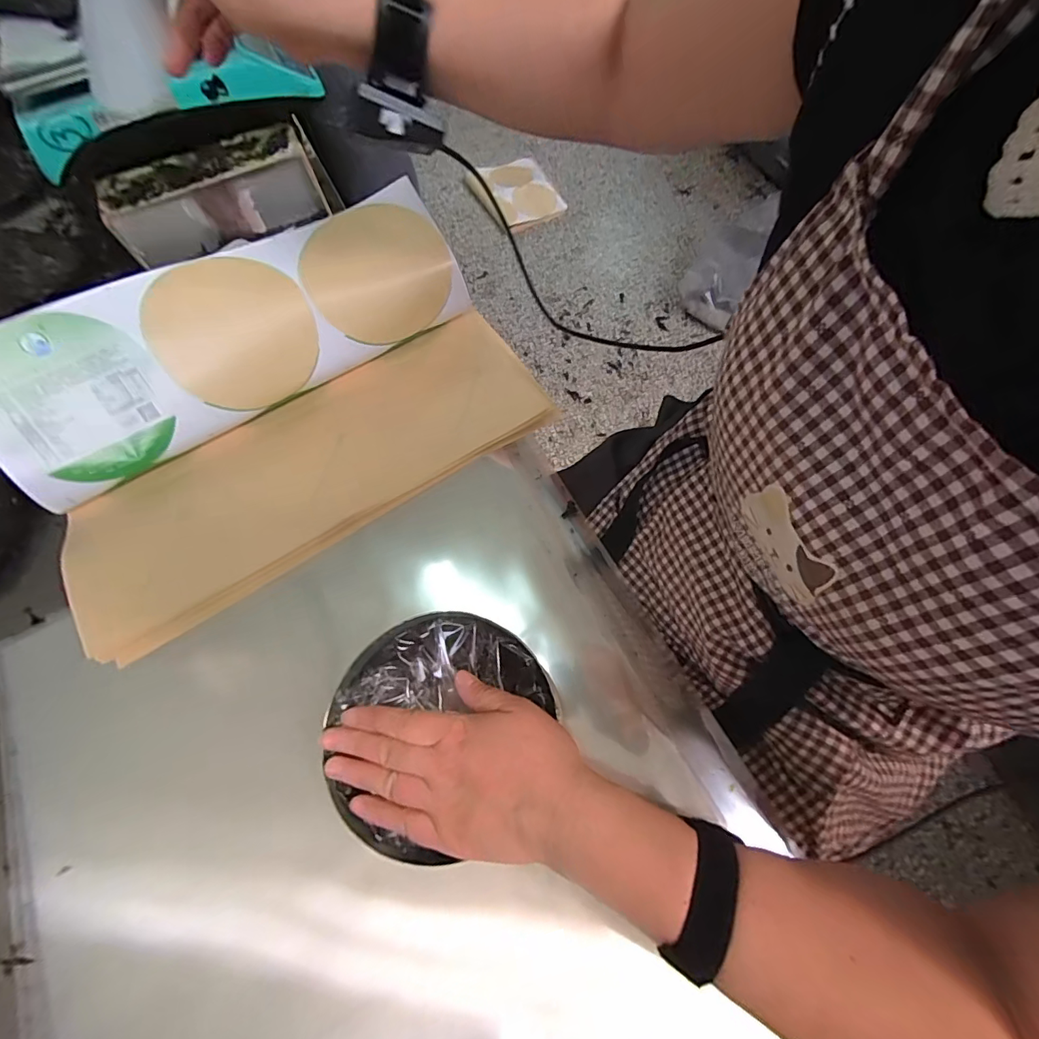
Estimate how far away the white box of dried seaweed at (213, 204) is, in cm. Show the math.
Opposite edges: (104, 225), (314, 157)
Real size ≈ 29.6 cm
Size in the image = √((314 − 104)² + (225 − 157)²) = 221 px
Focal length ≈ 470 px
Depth = focal length × real size ÷ size in the image = 470 × 29.6 ÷ 221 = 63.0 cm
